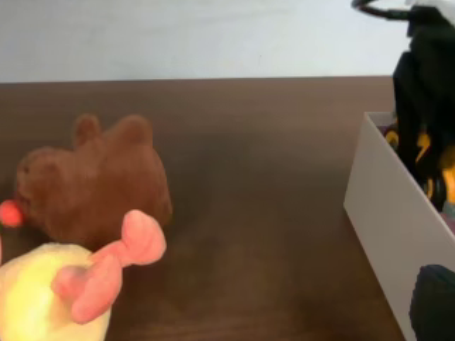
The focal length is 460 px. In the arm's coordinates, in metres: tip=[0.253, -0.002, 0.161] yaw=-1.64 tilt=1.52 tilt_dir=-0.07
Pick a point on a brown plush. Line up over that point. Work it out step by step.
Brown plush: pixel (86, 184)
Where the gripper would land: below the picture
Offset right in the picture ≈ -0.076 m
Offset up in the picture ≈ 0.197 m
Picture right, in the arm's axes = (cos(yaw), sin(yaw)) = (cos(-1.64), sin(-1.64)) = (-0.069, -0.998)
Picture up, in the arm's axes = (-sin(yaw), cos(yaw)) = (0.998, -0.069)
Move = offset right × picture right + offset up × picture up = -0.076 × (-0.069, -0.998) + 0.197 × (0.998, -0.069) = (0.202, 0.062) m
New position = tip + move = (0.253, -0.002) + (0.202, 0.062) = (0.455, 0.060) m
Distance to move = √(0.202² + 0.062²) = 0.211 m
Lined up to begin with (within 0.02 m)? 0.211 ≥ 0.02, so no
